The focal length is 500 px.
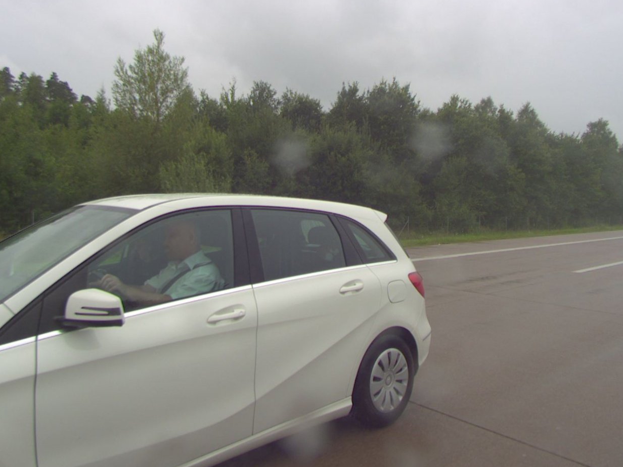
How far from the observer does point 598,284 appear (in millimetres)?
9713

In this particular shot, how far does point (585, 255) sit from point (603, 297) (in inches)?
317

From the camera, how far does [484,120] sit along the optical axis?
167 ft

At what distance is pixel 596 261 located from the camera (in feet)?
45.6

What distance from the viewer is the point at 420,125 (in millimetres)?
49247

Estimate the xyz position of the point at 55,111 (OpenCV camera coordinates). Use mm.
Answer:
(-25100, -11505, 47393)

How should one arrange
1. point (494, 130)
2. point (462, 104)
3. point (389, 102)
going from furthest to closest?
point (462, 104), point (494, 130), point (389, 102)

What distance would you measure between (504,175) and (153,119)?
38232 millimetres

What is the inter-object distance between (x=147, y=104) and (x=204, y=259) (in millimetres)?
23241

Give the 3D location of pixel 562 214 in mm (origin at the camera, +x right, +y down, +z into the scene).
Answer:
(29665, -2257, 61128)

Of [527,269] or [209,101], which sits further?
[209,101]

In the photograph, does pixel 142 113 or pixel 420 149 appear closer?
pixel 142 113

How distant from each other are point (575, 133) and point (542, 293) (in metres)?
67.5

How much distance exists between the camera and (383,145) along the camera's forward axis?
47692mm

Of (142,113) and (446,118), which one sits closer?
(142,113)

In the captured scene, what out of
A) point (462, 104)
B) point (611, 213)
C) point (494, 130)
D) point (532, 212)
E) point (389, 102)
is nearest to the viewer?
point (389, 102)

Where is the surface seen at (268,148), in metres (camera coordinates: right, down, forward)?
(-2.74, -5.19, 31.34)

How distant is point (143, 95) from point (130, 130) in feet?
5.76

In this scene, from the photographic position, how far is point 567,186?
62.8 metres

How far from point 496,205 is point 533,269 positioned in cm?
4022

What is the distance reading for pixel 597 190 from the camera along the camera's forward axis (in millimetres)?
66278

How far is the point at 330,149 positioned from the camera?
37621mm

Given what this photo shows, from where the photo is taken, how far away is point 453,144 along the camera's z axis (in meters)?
50.8
